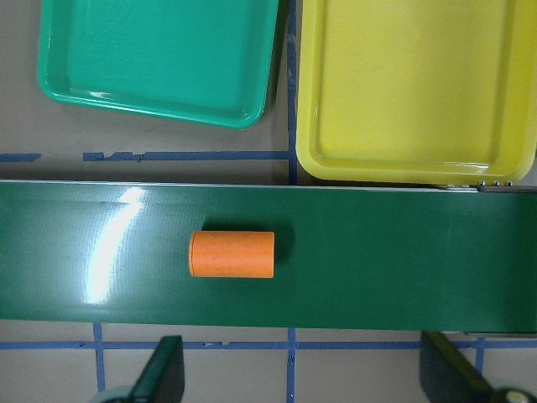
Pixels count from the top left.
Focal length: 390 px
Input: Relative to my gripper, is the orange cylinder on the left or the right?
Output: left
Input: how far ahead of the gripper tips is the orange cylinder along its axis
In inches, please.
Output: 8.2
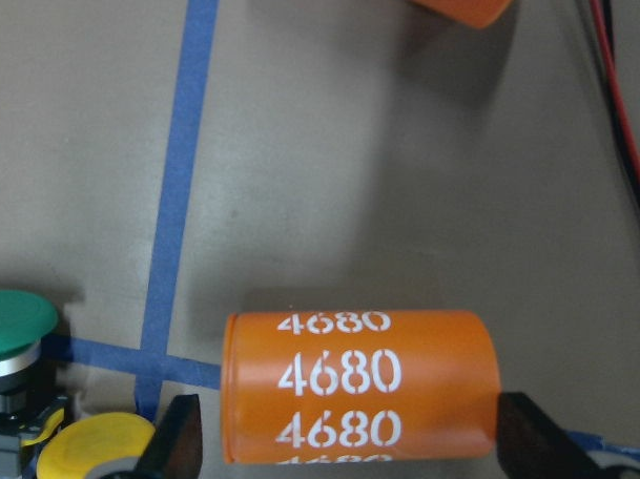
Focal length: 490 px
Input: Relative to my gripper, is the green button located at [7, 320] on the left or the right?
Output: left
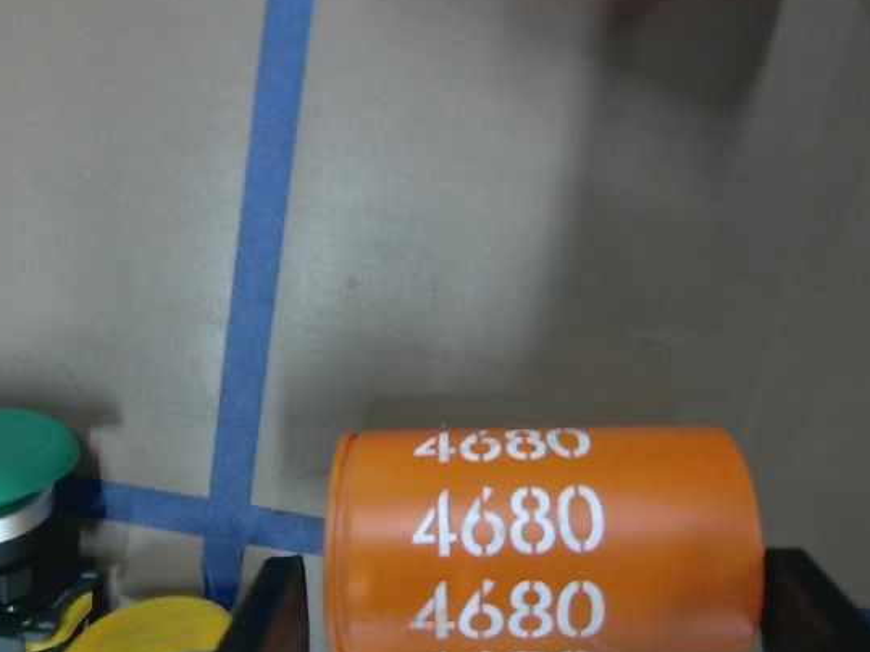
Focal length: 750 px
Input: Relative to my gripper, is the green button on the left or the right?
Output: left
